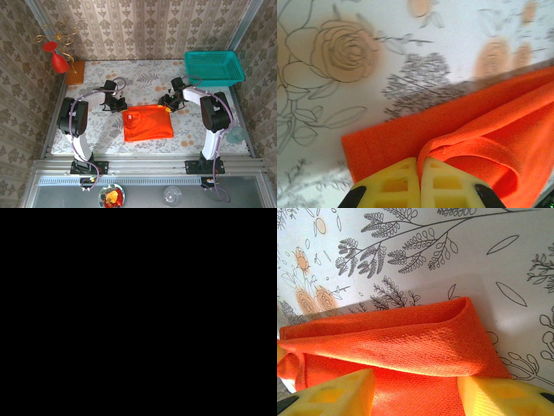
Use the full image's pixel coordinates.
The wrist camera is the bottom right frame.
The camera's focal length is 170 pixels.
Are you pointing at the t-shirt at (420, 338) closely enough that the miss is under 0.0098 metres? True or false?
False.
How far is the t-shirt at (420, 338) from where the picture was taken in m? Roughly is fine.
About 0.08 metres.
